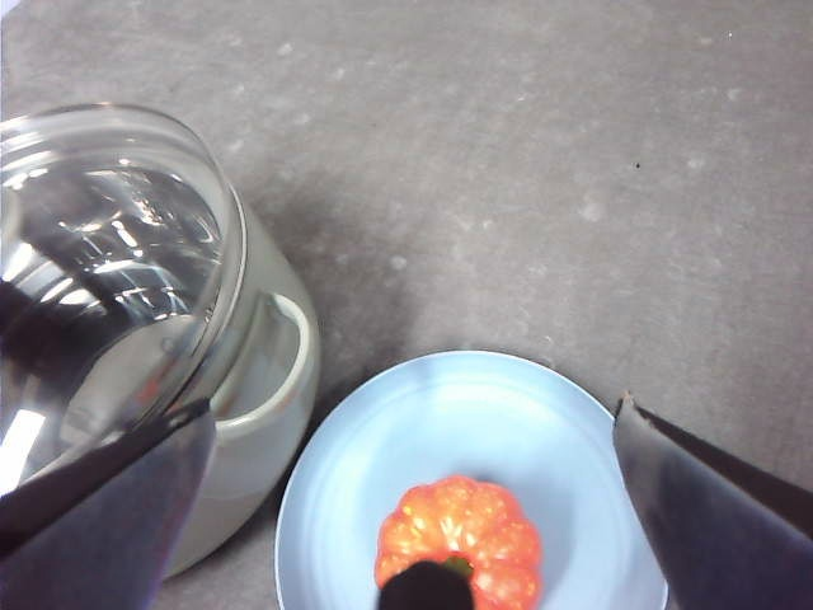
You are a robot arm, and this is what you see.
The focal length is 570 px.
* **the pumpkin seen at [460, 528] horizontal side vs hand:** right
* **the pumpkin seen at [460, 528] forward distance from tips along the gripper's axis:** 9 centimetres
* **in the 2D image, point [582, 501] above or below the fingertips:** below
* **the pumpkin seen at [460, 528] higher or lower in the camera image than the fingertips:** lower
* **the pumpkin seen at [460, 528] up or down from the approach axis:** down
